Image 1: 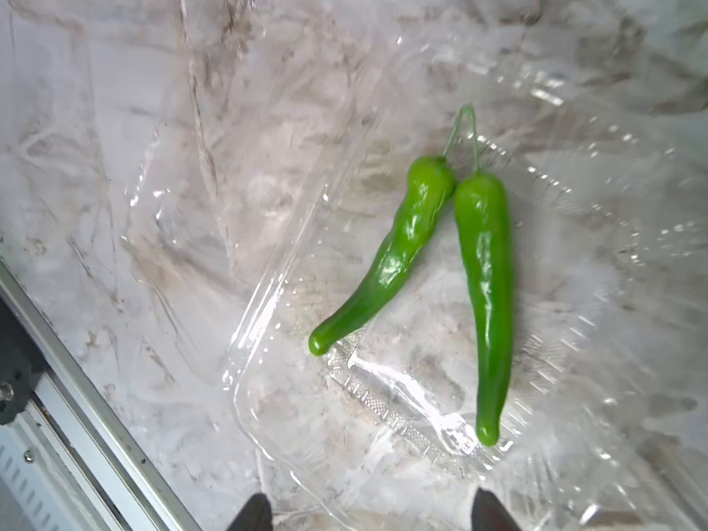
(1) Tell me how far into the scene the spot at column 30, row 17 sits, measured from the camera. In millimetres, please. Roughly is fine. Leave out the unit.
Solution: 286
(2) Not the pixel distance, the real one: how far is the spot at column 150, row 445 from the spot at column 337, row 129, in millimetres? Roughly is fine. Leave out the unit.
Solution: 225
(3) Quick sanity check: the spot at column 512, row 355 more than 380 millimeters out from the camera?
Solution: nope
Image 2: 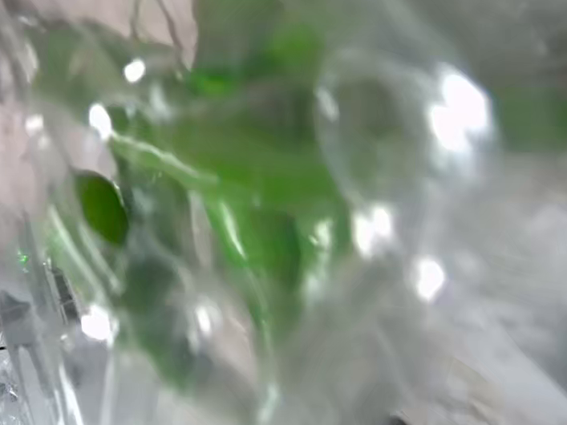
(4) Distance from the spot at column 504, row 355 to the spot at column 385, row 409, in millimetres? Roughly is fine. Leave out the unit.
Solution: 41
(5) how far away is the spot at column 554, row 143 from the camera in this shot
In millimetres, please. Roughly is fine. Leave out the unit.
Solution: 97
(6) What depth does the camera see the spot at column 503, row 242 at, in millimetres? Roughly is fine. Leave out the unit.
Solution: 109
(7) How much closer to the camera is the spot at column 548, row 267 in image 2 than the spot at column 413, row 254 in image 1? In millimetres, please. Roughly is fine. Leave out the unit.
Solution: 74
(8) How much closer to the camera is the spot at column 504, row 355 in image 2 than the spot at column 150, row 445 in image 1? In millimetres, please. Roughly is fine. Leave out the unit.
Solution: 153
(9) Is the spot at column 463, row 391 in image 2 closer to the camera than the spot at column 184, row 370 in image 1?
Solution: yep
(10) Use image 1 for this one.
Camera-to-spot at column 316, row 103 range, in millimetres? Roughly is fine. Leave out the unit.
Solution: 210
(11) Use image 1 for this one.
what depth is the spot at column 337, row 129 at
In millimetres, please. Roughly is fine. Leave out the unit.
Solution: 207
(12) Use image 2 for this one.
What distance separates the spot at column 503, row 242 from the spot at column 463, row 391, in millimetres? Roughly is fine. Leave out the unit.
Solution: 34
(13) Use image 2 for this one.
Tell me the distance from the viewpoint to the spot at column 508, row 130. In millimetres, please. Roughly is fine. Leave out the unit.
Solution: 103
